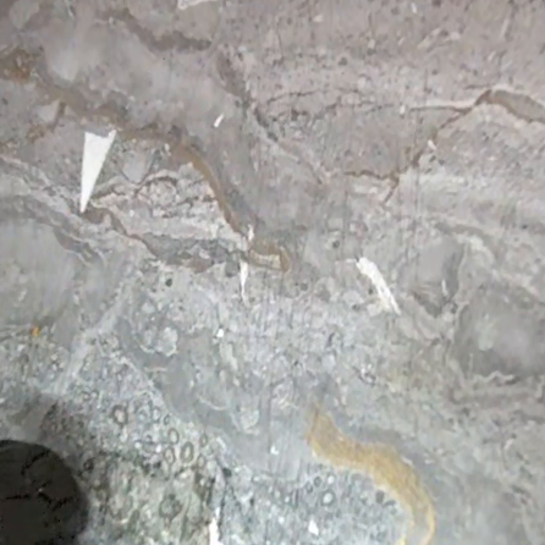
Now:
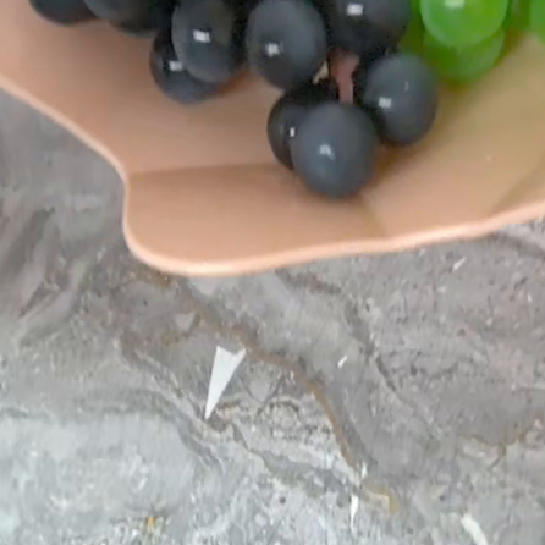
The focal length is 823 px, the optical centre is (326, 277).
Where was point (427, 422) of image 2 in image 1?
[313, 167]
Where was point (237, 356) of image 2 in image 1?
[108, 138]
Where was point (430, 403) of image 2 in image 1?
[315, 146]
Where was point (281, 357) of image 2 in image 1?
[154, 130]
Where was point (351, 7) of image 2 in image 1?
out of view
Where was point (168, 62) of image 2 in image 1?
out of view
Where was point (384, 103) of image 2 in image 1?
out of view
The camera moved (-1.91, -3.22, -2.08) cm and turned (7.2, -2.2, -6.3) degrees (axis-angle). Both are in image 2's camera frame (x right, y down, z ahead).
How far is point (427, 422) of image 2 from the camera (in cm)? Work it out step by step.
Match in image 1: (313, 167)
Lens distortion: small, but non-square pixels can throw off triangulation
Depth ≈ 19.7 cm
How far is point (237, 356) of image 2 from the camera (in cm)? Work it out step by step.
Match in image 1: (108, 138)
Lens distortion: small, but non-square pixels can throw off triangulation
Depth ≈ 22.8 cm
